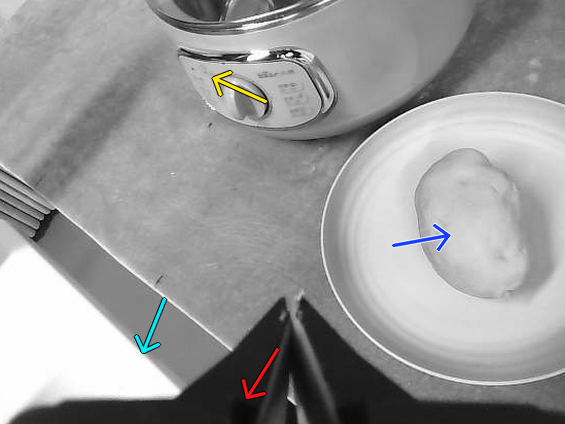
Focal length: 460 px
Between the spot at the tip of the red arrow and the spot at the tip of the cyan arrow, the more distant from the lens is the spot at the tip of the cyan arrow.
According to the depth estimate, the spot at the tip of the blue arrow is ten inches from the camera.
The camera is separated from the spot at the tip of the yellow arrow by thirteen inches.
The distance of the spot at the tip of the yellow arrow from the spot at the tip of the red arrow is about eleven inches.
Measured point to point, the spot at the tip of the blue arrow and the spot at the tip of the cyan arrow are ten inches apart.
